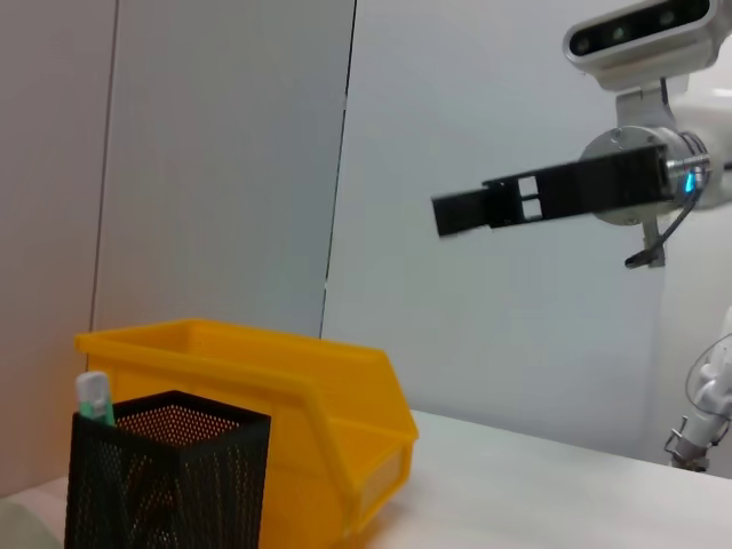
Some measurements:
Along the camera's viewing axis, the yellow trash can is 428 mm out.
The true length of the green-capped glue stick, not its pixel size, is 25 mm.
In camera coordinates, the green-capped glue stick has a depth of 349 mm.
